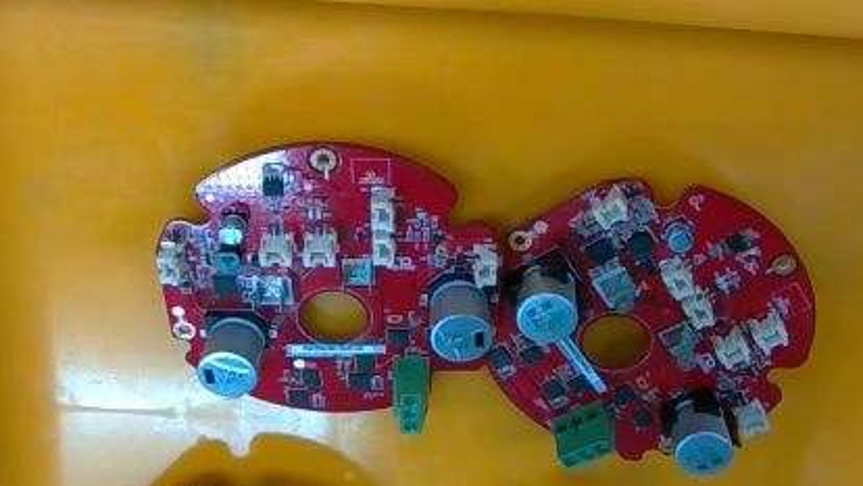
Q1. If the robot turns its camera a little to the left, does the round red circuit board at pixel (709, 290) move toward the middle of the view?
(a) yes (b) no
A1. b

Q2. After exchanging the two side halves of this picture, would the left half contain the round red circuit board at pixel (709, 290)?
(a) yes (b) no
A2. a

